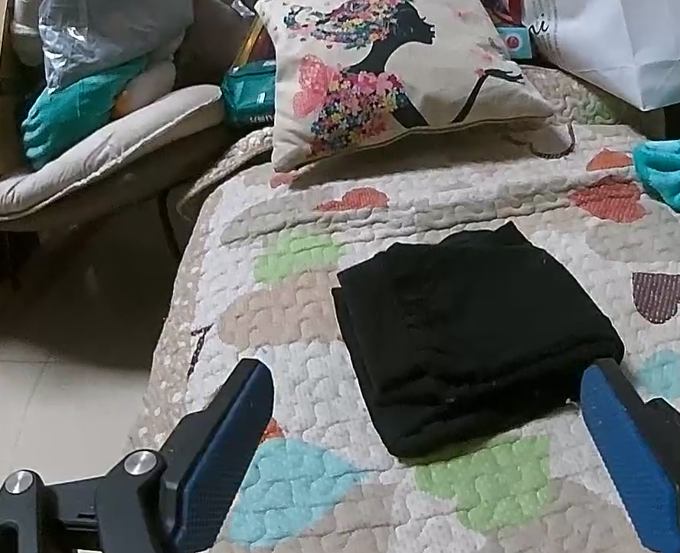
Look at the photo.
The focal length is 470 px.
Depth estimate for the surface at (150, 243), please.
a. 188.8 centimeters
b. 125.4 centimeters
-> b
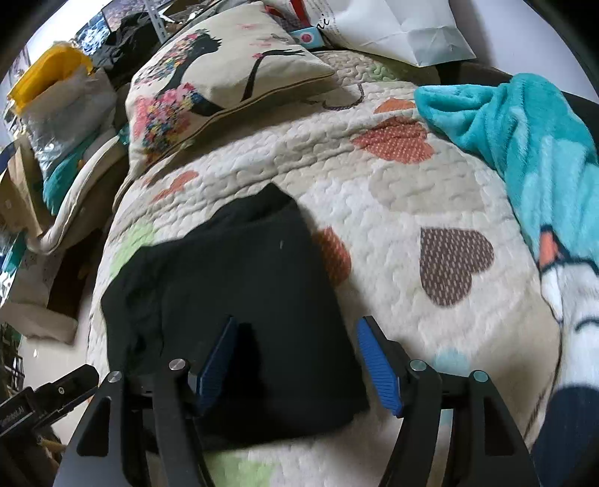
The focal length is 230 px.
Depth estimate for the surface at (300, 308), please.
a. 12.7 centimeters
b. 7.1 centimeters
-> a
